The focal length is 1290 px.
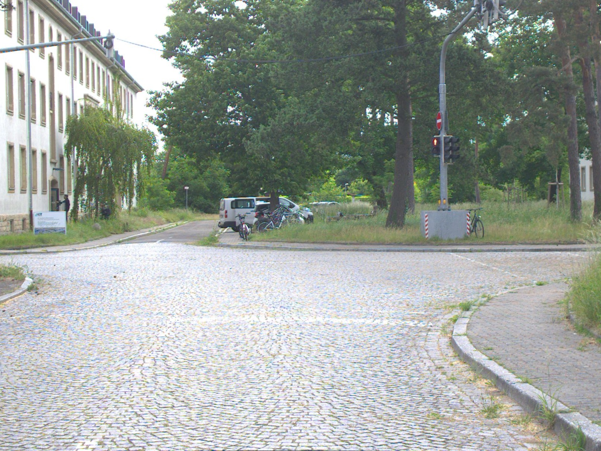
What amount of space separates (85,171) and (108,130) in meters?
6.11

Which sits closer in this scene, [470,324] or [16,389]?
[16,389]

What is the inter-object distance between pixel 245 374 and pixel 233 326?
429 cm

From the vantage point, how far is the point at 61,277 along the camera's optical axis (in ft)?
87.4

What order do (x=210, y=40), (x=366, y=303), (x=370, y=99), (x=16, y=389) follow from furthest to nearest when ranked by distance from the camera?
(x=210, y=40), (x=370, y=99), (x=366, y=303), (x=16, y=389)

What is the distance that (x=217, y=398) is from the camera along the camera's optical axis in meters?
10.1

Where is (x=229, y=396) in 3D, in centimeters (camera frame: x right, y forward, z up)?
(-56, 1019, -135)

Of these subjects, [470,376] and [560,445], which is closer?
[560,445]

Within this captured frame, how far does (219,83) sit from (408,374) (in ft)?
159

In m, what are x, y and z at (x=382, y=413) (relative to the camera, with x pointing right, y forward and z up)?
(0.60, 9.33, -1.35)

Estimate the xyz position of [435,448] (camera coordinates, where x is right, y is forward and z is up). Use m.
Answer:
(0.85, 8.13, -1.40)

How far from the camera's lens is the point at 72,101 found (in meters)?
72.9

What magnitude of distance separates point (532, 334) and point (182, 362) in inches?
159

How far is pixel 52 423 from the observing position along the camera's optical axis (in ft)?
29.4

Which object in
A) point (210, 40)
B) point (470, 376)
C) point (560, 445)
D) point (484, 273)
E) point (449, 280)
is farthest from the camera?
point (210, 40)

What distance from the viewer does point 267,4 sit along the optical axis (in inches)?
2575

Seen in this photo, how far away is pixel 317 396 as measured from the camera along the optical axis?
10.2 metres

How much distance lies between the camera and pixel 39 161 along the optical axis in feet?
202

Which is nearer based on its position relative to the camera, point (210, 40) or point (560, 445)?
point (560, 445)

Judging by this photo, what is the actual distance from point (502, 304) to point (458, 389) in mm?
7425

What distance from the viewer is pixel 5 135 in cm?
5383

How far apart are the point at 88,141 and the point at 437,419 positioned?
62.9 meters

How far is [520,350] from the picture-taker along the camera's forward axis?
1260 cm
